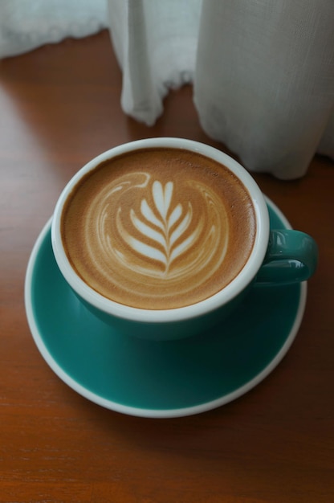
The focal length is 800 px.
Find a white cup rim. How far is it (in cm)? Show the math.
Pixel: (175, 311)
Edge pixels: (58, 264), (268, 214)
Size in the image = √((268 - 58)² + (264 - 214)²) = 216 px
Physical size ≈ 10.6 cm
Distance from the camera = focal length × physical size / size in the image = 800 × 10.6 / 216 = 39.3 cm
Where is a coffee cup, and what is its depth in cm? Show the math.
Pixel: (169, 237)
Edge pixels: (51, 225), (316, 254)
Size in the image = √((316 - 51)² + (254 - 225)²) = 267 px
Physical size ≈ 13.6 cm
Distance from the camera = focal length × physical size / size in the image = 800 × 13.6 / 267 = 40.7 cm
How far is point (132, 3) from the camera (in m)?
0.432
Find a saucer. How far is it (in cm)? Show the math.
Pixel: (150, 360)
Edge pixels: (34, 338), (285, 353)
Size in the image = √((285 - 34)² + (353 - 338)²) = 251 px
Physical size ≈ 13.3 cm
Distance from the camera = focal length × physical size / size in the image = 800 × 13.3 / 251 = 42.4 cm
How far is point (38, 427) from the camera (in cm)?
41.6
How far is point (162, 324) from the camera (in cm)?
38.2
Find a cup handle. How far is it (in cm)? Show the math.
Pixel: (288, 258)
Edge pixels: (259, 284), (311, 237)
Size in the image = √((311 - 259)² + (284 - 237)²) = 70 px
Physical size ≈ 3.5 cm
Distance from the camera = focal length × physical size / size in the image = 800 × 3.5 / 70 = 40.0 cm
